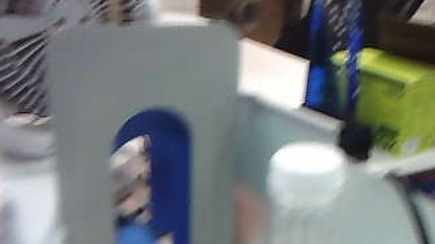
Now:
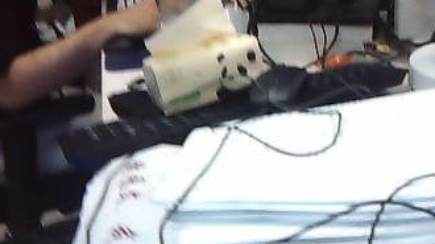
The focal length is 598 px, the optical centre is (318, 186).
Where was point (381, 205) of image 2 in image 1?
out of view
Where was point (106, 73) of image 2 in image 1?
out of view
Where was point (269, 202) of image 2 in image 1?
out of view
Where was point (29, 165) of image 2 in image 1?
out of view
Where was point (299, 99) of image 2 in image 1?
out of view
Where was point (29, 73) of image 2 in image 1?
out of view
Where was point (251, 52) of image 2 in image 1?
out of view
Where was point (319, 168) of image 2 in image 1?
out of view
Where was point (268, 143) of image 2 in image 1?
out of view
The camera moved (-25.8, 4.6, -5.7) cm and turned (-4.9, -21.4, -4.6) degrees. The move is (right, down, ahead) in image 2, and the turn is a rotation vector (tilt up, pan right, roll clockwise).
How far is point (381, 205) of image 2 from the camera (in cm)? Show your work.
Same point in image 1: out of view, so can't triangulate
Depth ≈ 44.8 cm
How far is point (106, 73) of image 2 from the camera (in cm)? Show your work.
Same point in image 1: out of view, so can't triangulate
Depth ≈ 96.8 cm
